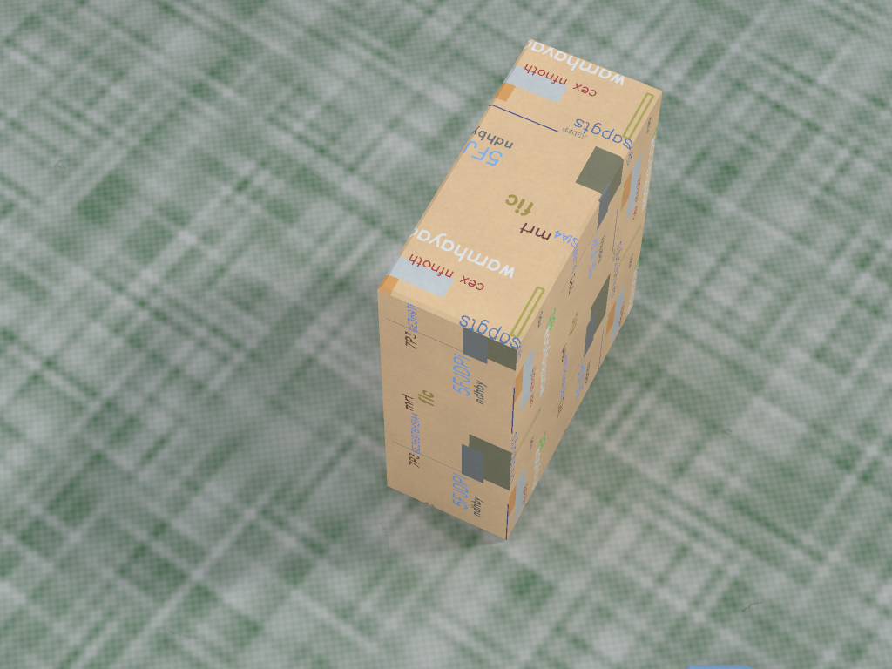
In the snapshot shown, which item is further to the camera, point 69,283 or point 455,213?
point 69,283

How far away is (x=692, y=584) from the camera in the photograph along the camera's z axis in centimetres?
50.9

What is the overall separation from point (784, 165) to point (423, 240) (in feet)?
0.49

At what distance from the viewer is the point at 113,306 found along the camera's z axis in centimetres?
54.6

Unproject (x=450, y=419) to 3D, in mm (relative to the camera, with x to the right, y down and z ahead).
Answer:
(1, 18, 477)

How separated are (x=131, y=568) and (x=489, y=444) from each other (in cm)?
9.3

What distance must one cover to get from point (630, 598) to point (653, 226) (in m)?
0.10

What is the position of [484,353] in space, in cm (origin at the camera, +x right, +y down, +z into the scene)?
(0.8, 0.4, 44.6)

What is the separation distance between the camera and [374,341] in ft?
1.78

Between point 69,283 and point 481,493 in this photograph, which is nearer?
point 481,493

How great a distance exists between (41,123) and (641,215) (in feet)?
0.54

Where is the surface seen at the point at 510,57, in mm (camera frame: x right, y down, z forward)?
(17, -72, 585)

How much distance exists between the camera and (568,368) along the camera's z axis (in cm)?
49.8

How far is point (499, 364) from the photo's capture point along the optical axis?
447mm

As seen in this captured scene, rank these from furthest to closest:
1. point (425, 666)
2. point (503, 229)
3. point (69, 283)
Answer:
point (69, 283), point (425, 666), point (503, 229)

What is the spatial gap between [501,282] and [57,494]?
13.5cm

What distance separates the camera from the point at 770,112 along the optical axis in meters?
0.58

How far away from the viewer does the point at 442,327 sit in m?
0.45

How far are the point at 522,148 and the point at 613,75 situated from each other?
2.7 cm

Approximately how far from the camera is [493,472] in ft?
1.60

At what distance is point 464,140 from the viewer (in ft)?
1.88

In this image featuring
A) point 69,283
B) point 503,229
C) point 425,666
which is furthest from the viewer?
point 69,283
